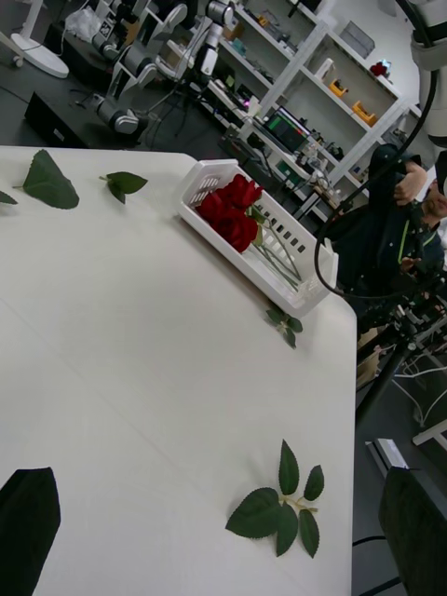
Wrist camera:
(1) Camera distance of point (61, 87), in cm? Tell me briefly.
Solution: From the lens, point (61, 87) is about 297.8 centimetres away.
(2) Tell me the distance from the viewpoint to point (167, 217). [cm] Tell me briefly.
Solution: The camera sees point (167, 217) at a depth of 74.1 centimetres.
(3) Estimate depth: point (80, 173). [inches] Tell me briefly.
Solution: The estimated depth of point (80, 173) from the camera is 25.2 inches.
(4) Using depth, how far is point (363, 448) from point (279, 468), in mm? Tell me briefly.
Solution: The Euclidean distance from point (363, 448) to point (279, 468) measures 2021 millimetres.
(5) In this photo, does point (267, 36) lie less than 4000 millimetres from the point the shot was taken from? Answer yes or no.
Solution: no
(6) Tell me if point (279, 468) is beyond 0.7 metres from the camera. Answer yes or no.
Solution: no
